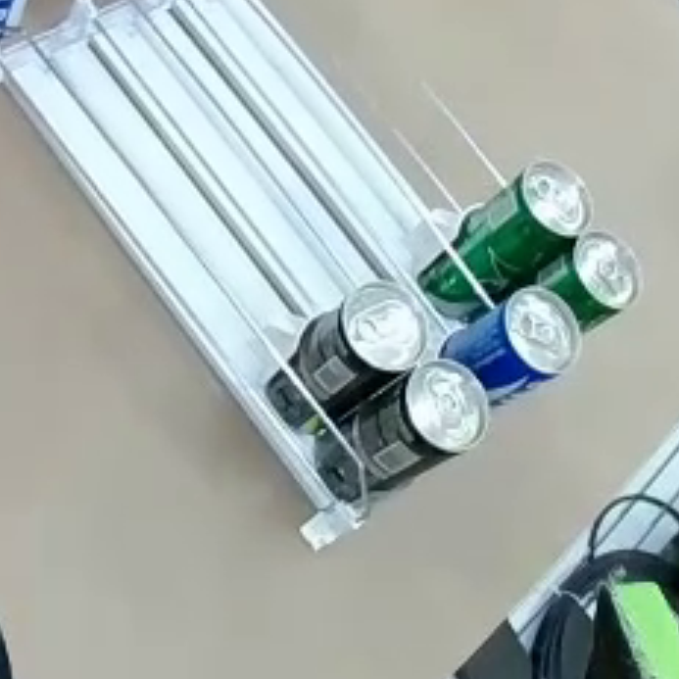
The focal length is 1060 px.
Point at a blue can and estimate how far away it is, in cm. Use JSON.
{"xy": [527, 339], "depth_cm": 56.9}
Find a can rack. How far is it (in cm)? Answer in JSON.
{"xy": [213, 148], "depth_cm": 70.8}
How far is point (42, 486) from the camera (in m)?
0.588
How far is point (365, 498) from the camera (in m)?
0.614
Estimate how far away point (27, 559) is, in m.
0.570
